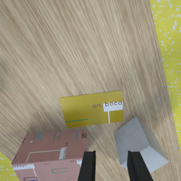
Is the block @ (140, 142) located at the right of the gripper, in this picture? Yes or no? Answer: Yes
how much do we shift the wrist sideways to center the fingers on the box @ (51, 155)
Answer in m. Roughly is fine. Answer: 0.07 m to the left
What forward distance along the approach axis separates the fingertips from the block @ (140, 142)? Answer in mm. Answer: 61 mm
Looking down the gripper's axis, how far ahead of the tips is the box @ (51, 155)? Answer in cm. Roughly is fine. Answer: 6 cm
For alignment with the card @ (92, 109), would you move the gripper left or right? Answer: Left
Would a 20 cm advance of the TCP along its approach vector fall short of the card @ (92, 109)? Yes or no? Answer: No
